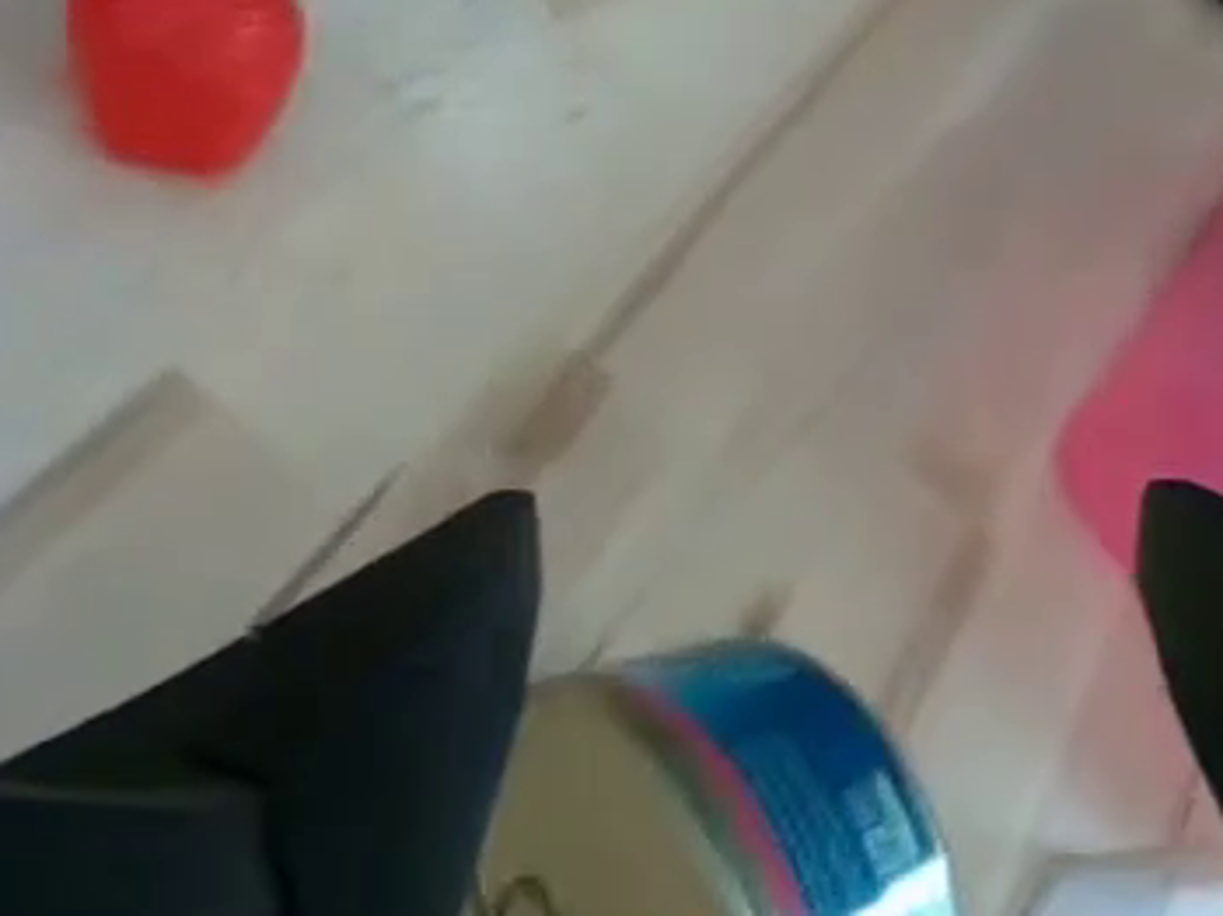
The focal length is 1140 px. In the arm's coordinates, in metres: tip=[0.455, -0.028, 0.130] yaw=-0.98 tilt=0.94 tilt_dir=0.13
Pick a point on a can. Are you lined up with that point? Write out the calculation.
Can: at (711, 819)
Spot straight below the gripper: (432, 715)
Error right in the image: about 0.018 m
Error up in the image: about -0.020 m
Image right, in the arm's axes = (cos(yaw), sin(yaw)) = (cos(-0.98), sin(-0.98)) = (0.557, -0.830)
Image up, in the arm's axes = (-sin(yaw), cos(yaw)) = (0.830, 0.557)
Move = error right * image right + error up * image up = 0.018 * (0.557, -0.830) + (-0.020) * (0.830, 0.557) = (-0.007, -0.026) m
Target = tip + move = (0.455, -0.028) + (-0.007, -0.026) = (0.448, -0.054) m
Length of the move = sqrt((-0.007)^2 + (-0.026)^2) = 0.027 m
Lined up (within 0.02 m)? 0.027 >= 0.02, so no
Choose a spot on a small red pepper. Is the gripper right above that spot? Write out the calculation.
Small red pepper: at (183, 57)
Spot straight below the gripper: (432, 715)
Error right in the image: about -0.069 m
Error up in the image: about 0.104 m
Image right, in the arm's axes = (cos(yaw), sin(yaw)) = (cos(-0.98), sin(-0.98)) = (0.557, -0.830)
Image up, in the arm's axes = (-sin(yaw), cos(yaw)) = (0.830, 0.557)
Move = error right * image right + error up * image up = -0.069 * (0.557, -0.830) + 0.104 * (0.830, 0.557) = (0.048, 0.115) m
Target = tip + move = (0.455, -0.028) + (0.048, 0.115) = (0.503, 0.087) m
Length of the move = sqrt(0.048^2 + 0.115^2) = 0.125 m
Lined up (within 0.02 m)? 0.125 >= 0.02, so no
